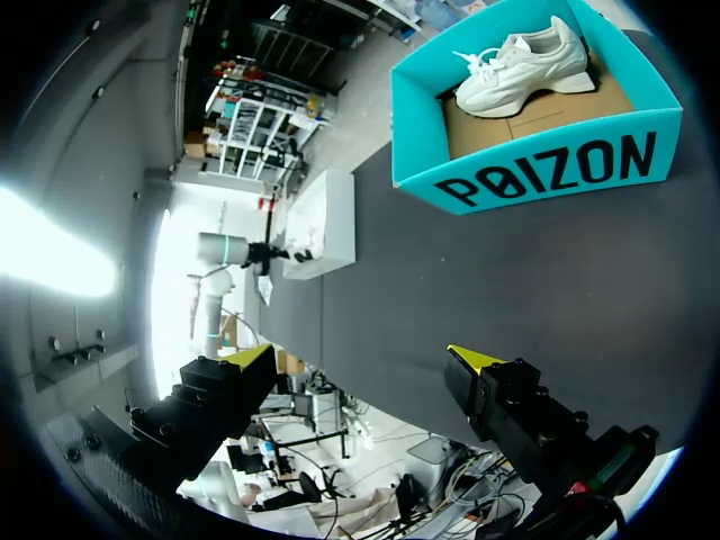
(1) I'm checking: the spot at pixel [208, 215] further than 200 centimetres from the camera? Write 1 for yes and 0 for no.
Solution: 1
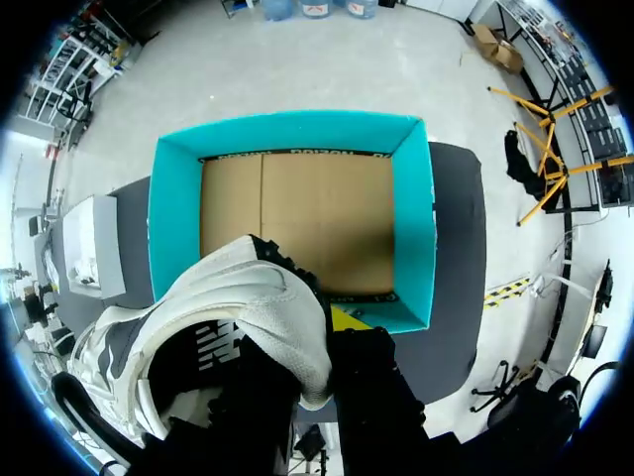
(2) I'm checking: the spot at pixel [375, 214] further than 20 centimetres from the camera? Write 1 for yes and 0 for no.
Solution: 1
